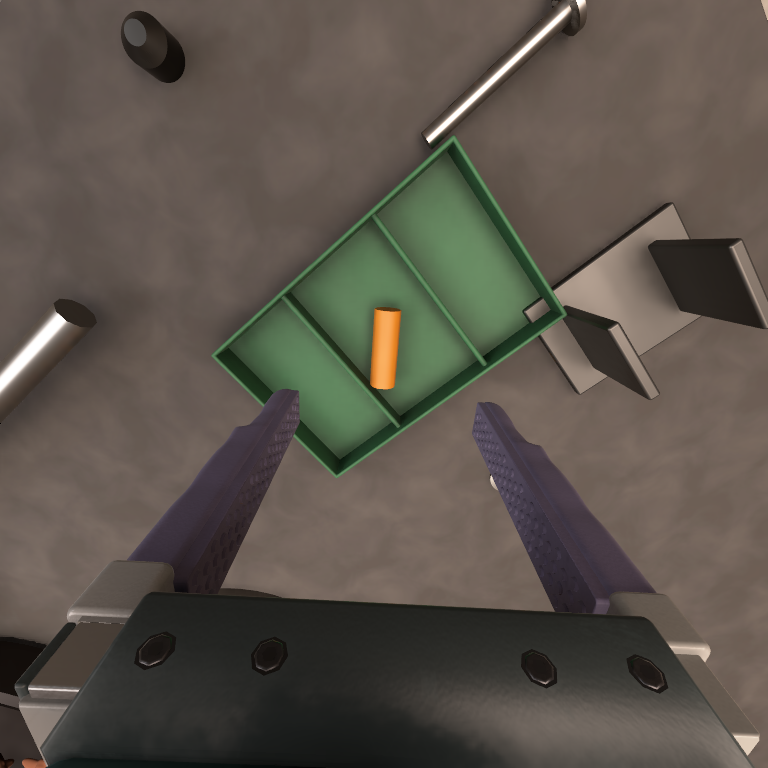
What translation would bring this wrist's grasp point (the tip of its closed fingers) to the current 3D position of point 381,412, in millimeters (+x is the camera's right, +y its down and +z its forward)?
(-4, 11, 141)

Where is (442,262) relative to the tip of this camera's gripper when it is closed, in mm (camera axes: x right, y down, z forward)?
(41, -102, 97)

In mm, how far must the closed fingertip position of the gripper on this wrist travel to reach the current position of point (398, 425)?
127

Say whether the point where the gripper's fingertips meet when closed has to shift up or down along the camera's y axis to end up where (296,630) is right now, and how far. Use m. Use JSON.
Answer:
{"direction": "down", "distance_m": 0.022}

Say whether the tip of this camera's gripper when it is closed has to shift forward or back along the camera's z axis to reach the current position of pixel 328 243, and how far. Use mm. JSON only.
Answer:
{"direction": "forward", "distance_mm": 97}

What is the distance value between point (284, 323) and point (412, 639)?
257mm

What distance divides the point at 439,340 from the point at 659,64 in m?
0.22

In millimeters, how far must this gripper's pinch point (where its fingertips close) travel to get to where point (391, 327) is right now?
110

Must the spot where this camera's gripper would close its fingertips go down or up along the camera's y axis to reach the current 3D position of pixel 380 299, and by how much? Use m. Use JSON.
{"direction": "up", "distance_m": 0.078}

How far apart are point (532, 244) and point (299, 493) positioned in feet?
0.95

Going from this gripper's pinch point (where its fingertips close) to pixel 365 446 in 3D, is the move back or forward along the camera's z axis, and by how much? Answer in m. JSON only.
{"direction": "forward", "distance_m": 0.142}

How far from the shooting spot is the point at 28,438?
1.058ft

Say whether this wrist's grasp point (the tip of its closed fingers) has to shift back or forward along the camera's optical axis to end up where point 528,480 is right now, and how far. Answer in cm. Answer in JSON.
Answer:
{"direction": "back", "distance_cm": 5.8}

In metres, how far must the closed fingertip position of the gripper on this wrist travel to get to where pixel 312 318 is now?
0.14

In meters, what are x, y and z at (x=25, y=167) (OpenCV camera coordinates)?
(-0.246, -0.148, 0.247)

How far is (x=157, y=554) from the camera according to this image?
0.244 feet

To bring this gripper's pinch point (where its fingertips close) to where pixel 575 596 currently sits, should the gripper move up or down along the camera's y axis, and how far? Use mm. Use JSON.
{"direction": "down", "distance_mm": 34}

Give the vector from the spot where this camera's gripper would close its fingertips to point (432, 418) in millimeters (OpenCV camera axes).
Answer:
(41, 17, 147)

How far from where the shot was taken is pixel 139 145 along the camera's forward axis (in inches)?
9.55

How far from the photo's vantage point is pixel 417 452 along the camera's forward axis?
1.074 feet
